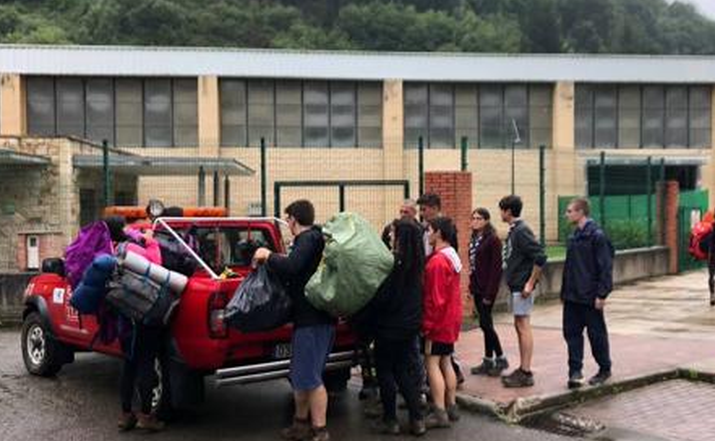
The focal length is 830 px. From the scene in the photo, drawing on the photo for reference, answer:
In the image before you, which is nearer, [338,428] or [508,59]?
[338,428]

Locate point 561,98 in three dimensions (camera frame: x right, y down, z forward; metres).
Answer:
(9.90, -5.94, 39.78)

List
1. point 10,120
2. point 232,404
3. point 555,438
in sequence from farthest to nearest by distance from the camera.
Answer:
point 10,120, point 232,404, point 555,438

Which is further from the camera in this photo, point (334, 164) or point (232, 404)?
point (334, 164)

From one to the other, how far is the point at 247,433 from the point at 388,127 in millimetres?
32847

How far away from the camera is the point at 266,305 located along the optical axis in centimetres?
599

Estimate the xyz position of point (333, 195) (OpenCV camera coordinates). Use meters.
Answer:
(-0.76, -0.80, 26.51)

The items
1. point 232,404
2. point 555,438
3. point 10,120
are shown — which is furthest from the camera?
point 10,120

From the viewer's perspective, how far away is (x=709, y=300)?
13.9 metres

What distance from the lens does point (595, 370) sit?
825cm

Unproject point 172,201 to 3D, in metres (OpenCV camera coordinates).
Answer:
(-5.91, -0.60, 27.18)

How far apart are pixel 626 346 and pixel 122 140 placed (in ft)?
103

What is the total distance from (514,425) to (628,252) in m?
11.7

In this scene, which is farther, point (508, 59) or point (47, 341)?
point (508, 59)

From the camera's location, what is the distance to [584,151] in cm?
3963

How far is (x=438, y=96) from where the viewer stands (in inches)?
1567

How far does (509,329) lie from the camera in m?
11.4

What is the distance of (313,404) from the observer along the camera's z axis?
6123 mm

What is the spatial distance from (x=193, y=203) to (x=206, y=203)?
109 centimetres

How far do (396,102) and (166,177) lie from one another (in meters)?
14.4

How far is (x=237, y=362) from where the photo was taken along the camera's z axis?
21.5 ft

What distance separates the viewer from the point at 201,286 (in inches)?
256

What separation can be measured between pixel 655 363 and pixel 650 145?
33885 millimetres
